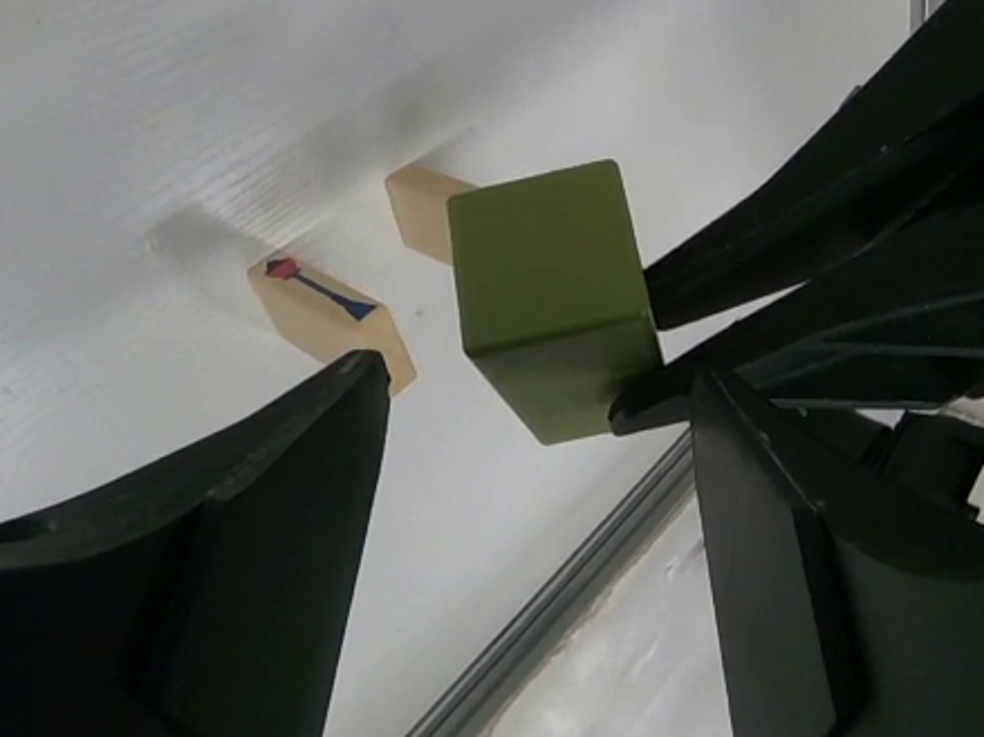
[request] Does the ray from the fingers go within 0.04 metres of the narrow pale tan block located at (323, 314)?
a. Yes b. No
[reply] b
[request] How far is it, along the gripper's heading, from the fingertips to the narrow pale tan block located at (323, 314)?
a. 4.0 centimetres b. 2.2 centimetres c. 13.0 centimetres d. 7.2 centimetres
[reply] d
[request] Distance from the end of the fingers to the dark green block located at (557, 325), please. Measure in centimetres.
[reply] 1.5 centimetres.
